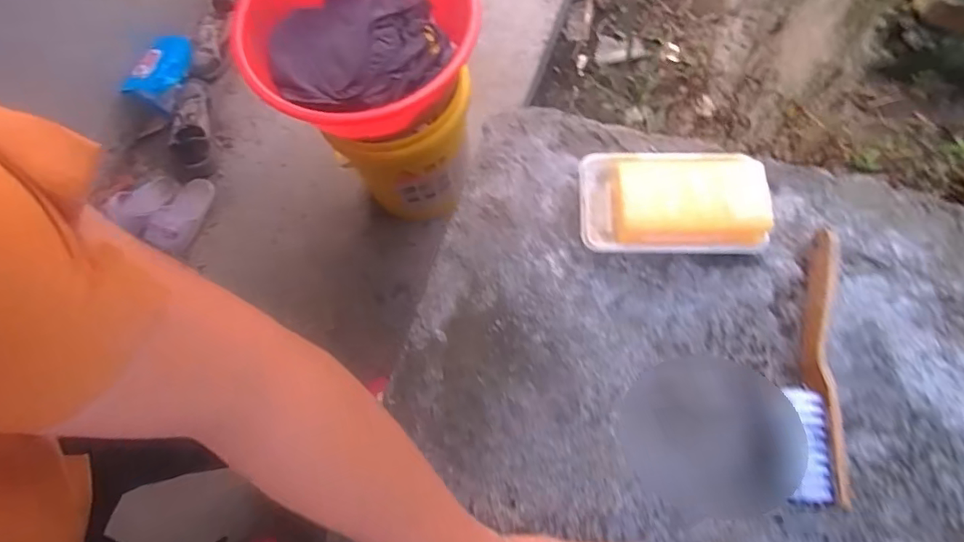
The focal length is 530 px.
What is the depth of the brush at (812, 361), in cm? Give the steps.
Opposite edges: (811, 241), (821, 506)
True size parallel to the image plane ≈ 19.8 cm
Apparent size = √((821 − 811)² + (506 − 241)²) = 265 px
Depth = focal length × true size ÷ apparent size = 530 × 19.8 ÷ 265 = 39.6 cm
